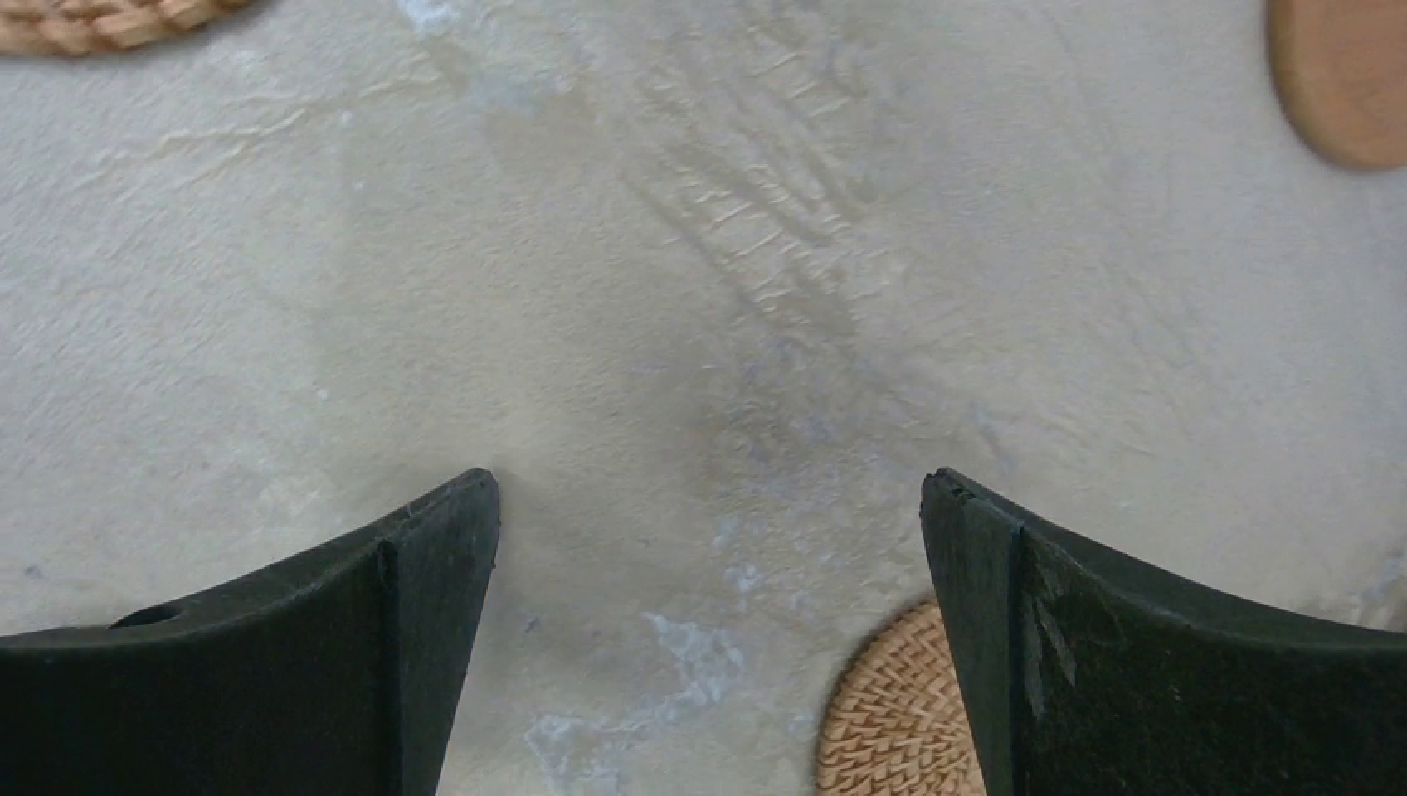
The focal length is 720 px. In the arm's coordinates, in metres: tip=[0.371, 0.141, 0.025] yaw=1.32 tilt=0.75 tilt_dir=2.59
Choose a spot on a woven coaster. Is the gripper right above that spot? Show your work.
Woven coaster: pixel (896, 750)
Going straight down, the gripper lands at: (689, 461)
Offset right in the image ≈ 0.058 m
Offset up in the image ≈ -0.085 m
Image right, in the arm's axes = (cos(yaw), sin(yaw)) = (cos(1.32), sin(1.32)) = (0.248, 0.969)
Image up, in the arm's axes = (-sin(yaw), cos(yaw)) = (-0.969, 0.248)
Move = offset right · image right + offset up · image up = 0.058 · (0.248, 0.969) + (-0.085) · (-0.969, 0.248) = (0.097, 0.035) m
New position = tip + move = (0.371, 0.141) + (0.097, 0.035) = (0.468, 0.176) m
Length of the move = √(0.097² + 0.035²) = 0.103 m
Lined up (within 0.02 m)? 0.103 ≥ 0.02, so no
